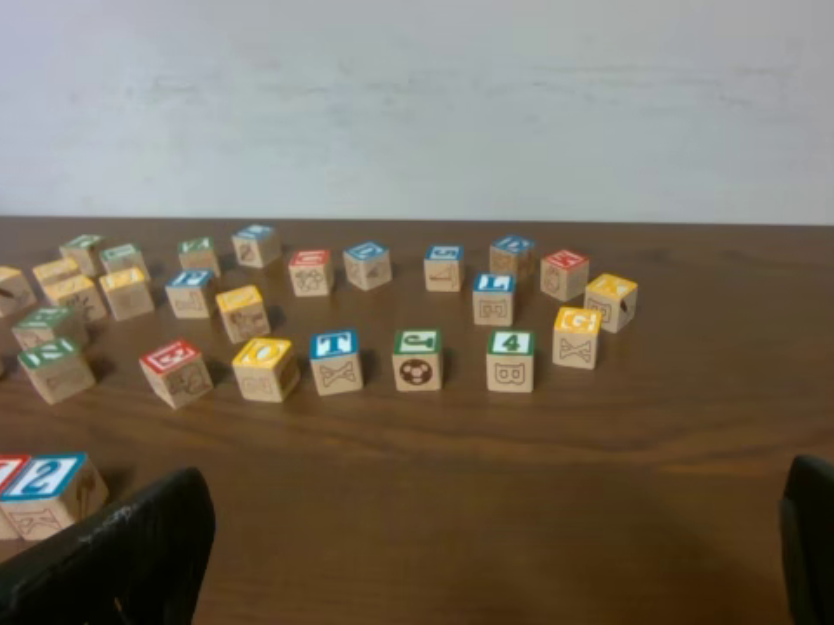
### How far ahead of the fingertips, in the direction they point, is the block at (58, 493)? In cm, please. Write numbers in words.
fourteen centimetres

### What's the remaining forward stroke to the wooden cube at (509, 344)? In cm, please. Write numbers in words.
twenty-five centimetres

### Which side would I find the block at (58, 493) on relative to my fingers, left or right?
left

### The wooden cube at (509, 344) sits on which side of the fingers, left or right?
right

